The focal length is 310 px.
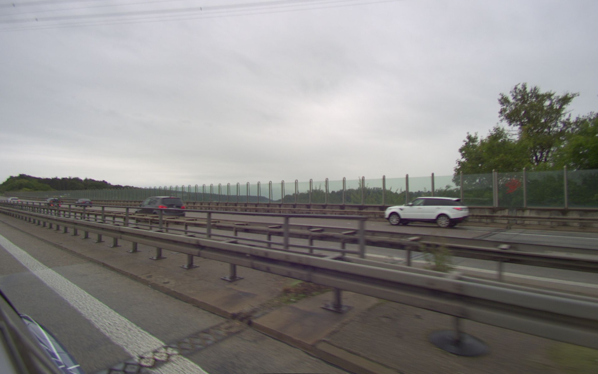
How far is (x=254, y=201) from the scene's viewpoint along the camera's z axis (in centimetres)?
3755

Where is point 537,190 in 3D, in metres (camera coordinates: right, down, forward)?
(15.28, 0.31, 19.51)

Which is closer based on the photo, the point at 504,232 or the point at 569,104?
the point at 504,232

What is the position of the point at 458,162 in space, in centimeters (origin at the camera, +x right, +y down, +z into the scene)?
(1527, -209, 2886)

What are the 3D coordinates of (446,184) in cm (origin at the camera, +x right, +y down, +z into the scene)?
(1127, -7, 2305)

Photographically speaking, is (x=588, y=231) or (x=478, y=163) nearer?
(x=588, y=231)

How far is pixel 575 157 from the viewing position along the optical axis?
71.6ft

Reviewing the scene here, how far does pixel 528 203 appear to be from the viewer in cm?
1977

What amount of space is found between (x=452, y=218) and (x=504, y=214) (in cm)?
246

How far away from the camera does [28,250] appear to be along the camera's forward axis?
30.9ft

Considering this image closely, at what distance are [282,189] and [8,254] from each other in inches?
1045

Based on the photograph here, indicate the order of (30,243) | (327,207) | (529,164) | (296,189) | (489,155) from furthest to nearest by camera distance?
(296,189), (327,207), (489,155), (529,164), (30,243)

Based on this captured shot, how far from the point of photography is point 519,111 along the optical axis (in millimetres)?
38425

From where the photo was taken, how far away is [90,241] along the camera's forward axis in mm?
10125

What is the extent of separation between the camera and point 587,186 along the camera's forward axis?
2184 centimetres

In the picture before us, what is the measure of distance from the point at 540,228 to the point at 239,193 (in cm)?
3056

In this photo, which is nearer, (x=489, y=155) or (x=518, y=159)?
(x=518, y=159)

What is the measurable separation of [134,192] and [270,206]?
39485 millimetres

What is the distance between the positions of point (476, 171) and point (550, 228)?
7.38 metres

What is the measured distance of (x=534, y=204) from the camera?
19575 mm

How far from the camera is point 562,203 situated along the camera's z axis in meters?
21.1

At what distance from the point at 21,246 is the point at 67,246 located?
6.99 feet

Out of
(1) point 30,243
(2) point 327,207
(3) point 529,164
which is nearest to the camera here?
(1) point 30,243
